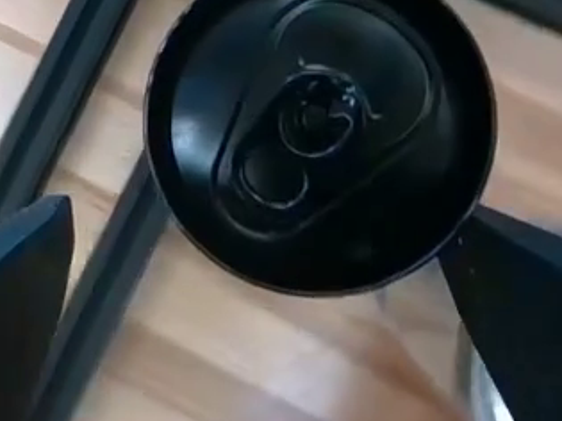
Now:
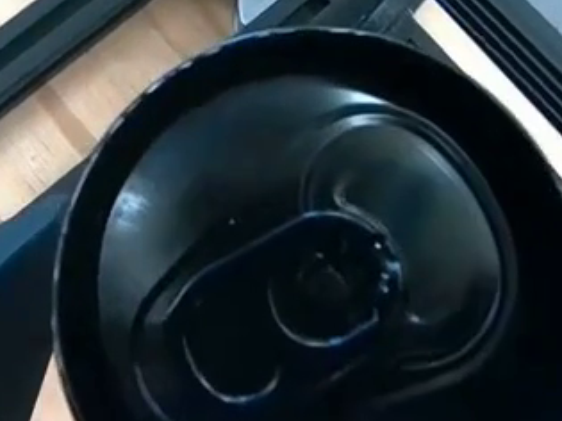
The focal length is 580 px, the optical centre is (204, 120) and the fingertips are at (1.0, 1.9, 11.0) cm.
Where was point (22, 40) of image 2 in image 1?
[69, 47]
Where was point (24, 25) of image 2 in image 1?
[65, 35]
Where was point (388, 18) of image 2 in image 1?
out of view
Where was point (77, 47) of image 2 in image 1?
[113, 33]
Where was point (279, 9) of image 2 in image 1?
out of view
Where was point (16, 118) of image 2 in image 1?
[92, 111]
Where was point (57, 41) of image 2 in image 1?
[97, 35]
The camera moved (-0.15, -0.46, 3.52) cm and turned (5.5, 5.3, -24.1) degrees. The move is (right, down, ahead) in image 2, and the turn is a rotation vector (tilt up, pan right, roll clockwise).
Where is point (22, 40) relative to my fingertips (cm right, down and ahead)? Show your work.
Same point in image 1: (69, 47)
Lens distortion: small
With the camera's turn undone = (69, 47) rotated by (-5.5, -5.3, 24.1) degrees = (46, 40)
Parallax in x = 46 - 22 = 24 px
Pixels from centre = 46 - 204 = -158 px
Depth = (focal length * move right - pixels from centre * move ahead) / parallax = (580 * (-0.15) - (-158) * 3.52) / 24 = (-87 - (-556.16)) / 24 = 469.16 / 24 = 19.5 cm
Right of the camera = (x - centre x) * depth / focal length = (22 - 204) * 19.5 / 580 = -6.1 cm
Down from the camera = (y - centre y) * depth / focal length = (40 - 120) * 19.5 / 580 = -2.7 cm
From the fingertips = (right, down, depth) - fingertips = (-6.1, -2.7, 19.5) - (1.0, 1.9, 11.0) = (-7.1, -4.6, 8.5) cm
Between the fingers? no
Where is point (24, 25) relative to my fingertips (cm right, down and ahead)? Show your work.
Same point in image 1: (65, 35)
Lens distortion: small
With the camera's turn undone = (65, 35) rotated by (-5.5, -5.3, 24.1) degrees = (47, 28)
Parallax in x = 47 - 24 = 23 px
Pixels from centre = 47 - 204 = -157 px
Depth = (focal length * move right - pixels from centre * move ahead) / parallax = (580 * (-0.15) - (-157) * 3.52) / 23 = (-87 - (-552.64)) / 23 = 465.64 / 23 = 20.2 cm
Right of the camera = (x - centre x) * depth / focal length = (24 - 204) * 20.2 / 580 = -6.3 cm
Down from the camera = (y - centre y) * depth / focal length = (25 - 120) * 20.2 / 580 = -3.3 cm
From the fingertips = (right, down, depth) - fingertips = (-6.3, -3.3, 20.2) - (1.0, 1.9, 11.0) = (-7.3, -5.2, 9.2) cm
Between the fingers? no
